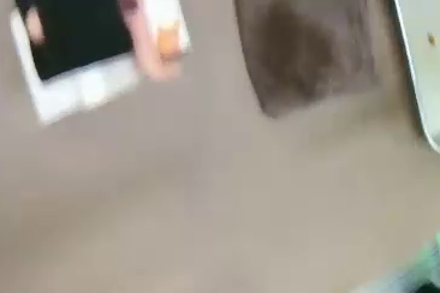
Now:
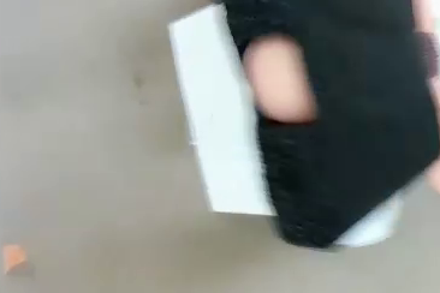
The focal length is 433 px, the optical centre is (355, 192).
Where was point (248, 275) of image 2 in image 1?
[63, 159]
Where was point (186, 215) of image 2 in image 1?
[24, 127]
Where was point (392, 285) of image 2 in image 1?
[156, 154]
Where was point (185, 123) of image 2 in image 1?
[17, 73]
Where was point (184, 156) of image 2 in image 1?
[19, 92]
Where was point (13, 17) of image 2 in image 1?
out of view
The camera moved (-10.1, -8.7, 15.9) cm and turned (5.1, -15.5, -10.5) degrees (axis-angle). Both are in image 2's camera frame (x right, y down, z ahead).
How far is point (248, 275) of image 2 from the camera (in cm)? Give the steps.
Same point in image 1: (63, 159)
Lens distortion: too large to triangulate
Estimated depth ≈ 24.5 cm
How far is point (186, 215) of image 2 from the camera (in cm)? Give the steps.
Same point in image 1: (24, 127)
Lens distortion: too large to triangulate
Estimated depth ≈ 22.6 cm
